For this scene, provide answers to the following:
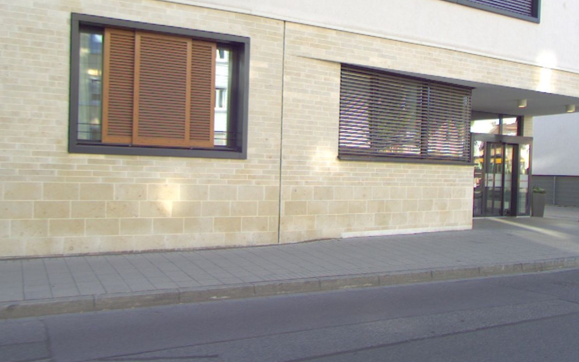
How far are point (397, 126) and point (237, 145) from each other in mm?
4098

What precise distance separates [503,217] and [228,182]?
32.1ft

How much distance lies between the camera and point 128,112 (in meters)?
8.49

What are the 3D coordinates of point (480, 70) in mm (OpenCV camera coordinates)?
(4356, -2436, 12361)

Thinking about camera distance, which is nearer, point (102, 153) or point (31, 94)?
point (31, 94)

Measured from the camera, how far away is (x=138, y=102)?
336 inches

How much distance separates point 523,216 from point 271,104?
1053 centimetres

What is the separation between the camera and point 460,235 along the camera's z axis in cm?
1153

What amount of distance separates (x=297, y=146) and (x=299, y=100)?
838 millimetres

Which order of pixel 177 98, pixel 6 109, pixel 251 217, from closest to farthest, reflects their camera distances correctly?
pixel 6 109 → pixel 177 98 → pixel 251 217

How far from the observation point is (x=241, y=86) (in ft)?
30.2

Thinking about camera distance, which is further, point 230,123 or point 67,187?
point 230,123

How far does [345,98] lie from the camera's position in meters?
10.9

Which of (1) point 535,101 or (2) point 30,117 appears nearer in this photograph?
(2) point 30,117

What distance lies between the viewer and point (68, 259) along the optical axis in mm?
7699

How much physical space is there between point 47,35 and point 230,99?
3.24 m

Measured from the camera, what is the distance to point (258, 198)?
9.50 metres

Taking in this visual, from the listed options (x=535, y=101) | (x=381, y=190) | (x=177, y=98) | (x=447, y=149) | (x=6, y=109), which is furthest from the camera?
(x=535, y=101)

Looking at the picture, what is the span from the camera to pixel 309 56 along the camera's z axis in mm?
9976

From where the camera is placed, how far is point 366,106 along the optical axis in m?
11.1

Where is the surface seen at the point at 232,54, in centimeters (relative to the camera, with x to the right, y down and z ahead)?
(-105, -223, 950)

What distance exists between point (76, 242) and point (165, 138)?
84.9 inches

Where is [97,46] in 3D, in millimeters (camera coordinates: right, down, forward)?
(-3269, -2208, 8696)
